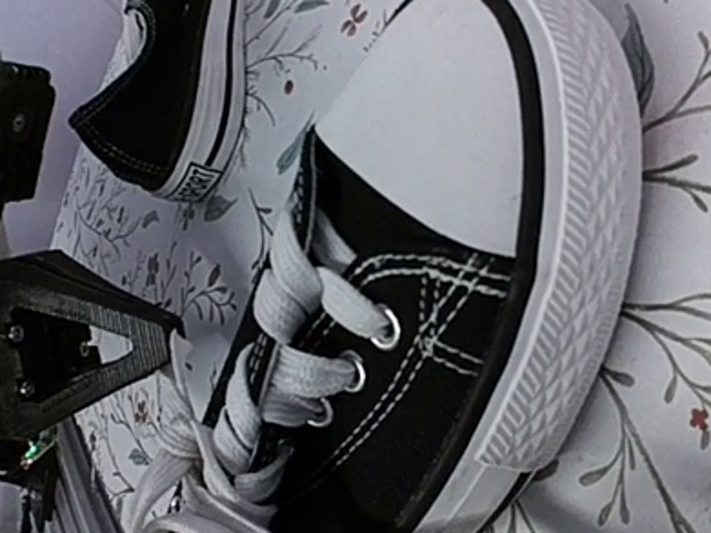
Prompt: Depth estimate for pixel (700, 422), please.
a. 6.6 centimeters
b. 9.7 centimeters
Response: b

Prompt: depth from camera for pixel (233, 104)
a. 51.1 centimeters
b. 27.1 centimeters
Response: b

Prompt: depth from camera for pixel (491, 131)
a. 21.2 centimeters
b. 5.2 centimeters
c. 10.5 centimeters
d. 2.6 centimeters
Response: c

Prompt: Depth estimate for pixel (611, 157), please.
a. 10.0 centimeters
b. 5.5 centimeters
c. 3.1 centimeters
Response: a

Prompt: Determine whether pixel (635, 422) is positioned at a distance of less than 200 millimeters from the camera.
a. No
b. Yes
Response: b

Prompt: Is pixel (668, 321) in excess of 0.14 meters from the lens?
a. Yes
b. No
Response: b

